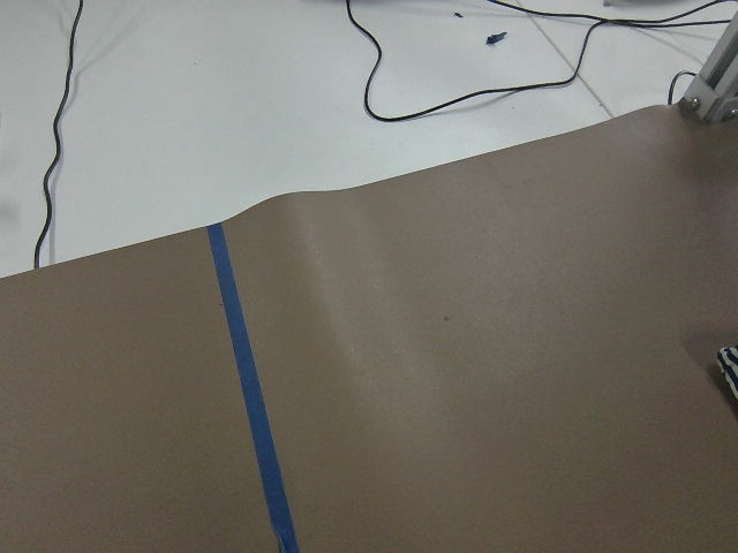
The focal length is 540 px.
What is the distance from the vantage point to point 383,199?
37.4 centimetres

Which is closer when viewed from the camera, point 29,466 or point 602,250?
point 29,466

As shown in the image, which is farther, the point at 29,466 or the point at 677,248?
the point at 677,248

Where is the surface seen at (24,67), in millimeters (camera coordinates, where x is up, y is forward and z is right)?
(245, 613, -397)

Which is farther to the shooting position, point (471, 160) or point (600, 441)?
point (471, 160)

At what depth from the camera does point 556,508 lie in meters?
0.269

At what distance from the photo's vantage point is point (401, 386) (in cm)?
30.4

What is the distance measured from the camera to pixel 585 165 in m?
0.389

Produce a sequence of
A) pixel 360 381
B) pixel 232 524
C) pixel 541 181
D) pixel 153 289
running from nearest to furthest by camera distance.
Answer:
pixel 232 524 → pixel 360 381 → pixel 153 289 → pixel 541 181

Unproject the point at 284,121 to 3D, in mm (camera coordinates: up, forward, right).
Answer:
(168, 568, -90)

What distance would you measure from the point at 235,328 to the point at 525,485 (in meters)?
0.184

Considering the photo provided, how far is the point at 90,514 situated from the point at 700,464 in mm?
316

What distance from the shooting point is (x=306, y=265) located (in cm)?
34.6

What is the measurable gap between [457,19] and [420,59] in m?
0.092

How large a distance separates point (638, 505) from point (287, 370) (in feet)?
0.645

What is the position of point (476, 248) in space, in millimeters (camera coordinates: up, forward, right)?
(21, 353, 70)

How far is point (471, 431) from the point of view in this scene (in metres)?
0.290

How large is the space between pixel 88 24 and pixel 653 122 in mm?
643

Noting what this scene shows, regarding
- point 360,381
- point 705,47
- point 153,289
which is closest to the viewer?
point 360,381

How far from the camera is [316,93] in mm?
590

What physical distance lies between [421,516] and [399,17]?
1.945 ft

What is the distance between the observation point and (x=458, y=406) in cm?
29.8

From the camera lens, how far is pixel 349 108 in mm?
578
